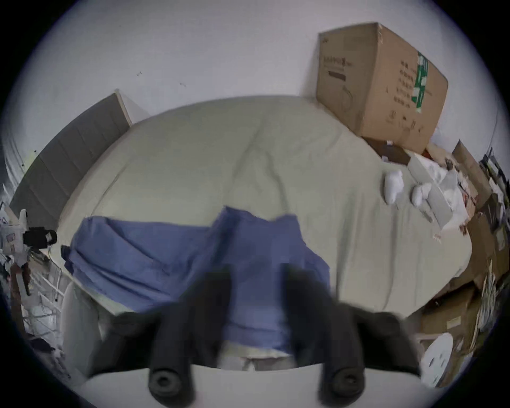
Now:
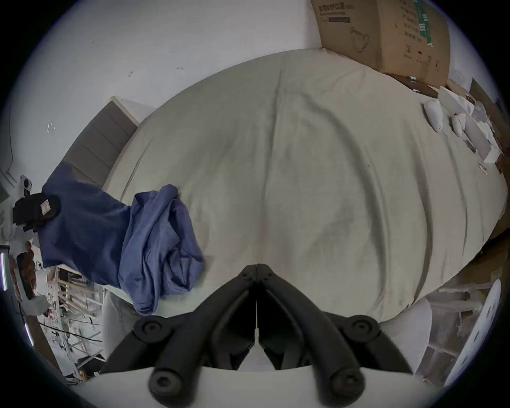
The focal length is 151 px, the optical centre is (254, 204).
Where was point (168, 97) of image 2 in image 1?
[165, 110]
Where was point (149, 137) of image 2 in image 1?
[133, 148]
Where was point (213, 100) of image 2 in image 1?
[194, 134]
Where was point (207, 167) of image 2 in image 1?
[162, 206]
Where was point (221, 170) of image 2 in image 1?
[170, 214]
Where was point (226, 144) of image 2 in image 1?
[182, 190]
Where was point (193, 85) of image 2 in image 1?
[190, 106]
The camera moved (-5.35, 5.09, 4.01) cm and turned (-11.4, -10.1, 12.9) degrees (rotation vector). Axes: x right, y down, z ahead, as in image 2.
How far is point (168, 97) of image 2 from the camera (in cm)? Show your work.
In image 1: (165, 110)
Lens distortion: too large to triangulate
Depth by eye ≈ 80.5 cm
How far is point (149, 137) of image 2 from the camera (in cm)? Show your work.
In image 1: (133, 148)
Lens distortion: too large to triangulate
Depth by eye ≈ 50.2 cm
